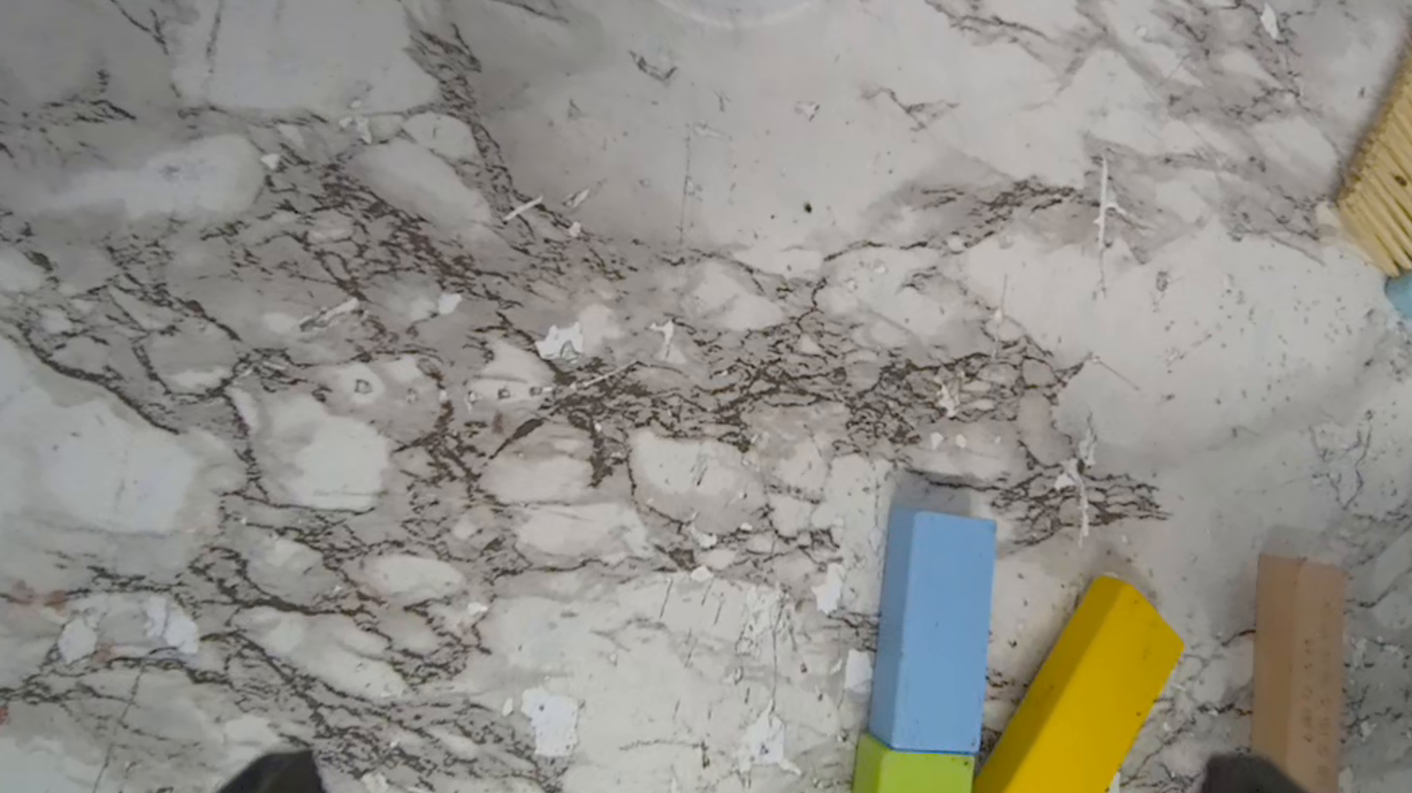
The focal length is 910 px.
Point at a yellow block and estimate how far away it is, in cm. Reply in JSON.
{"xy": [1040, 788], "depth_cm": 26.0}
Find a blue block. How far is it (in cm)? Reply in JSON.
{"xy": [932, 653], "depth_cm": 25.3}
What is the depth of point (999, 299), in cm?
29.2
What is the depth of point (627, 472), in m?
0.243
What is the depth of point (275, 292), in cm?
21.9
